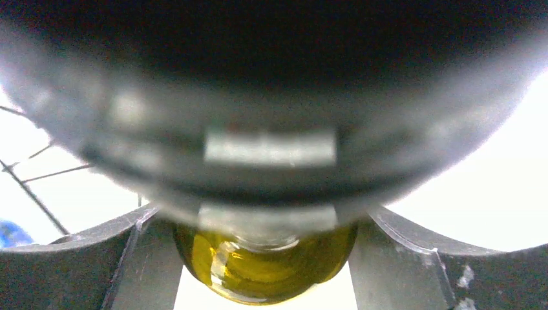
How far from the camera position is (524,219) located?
0.23 metres

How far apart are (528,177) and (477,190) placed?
39 mm

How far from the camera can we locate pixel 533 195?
23.0cm

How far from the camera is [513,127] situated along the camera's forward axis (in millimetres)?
248

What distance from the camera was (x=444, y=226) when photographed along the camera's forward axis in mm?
248

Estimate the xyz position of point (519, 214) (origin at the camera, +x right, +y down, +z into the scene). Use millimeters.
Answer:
(200, 50, 231)

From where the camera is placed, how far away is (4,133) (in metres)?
0.50

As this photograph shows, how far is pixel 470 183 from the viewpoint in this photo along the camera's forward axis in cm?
24.9

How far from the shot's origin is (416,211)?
26.0 centimetres

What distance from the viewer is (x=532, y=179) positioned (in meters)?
0.23

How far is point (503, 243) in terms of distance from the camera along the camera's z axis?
23.0 centimetres

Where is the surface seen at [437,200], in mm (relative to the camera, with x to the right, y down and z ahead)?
(146, 43, 255)

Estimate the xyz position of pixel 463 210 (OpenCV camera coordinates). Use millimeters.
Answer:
(163, 50, 245)
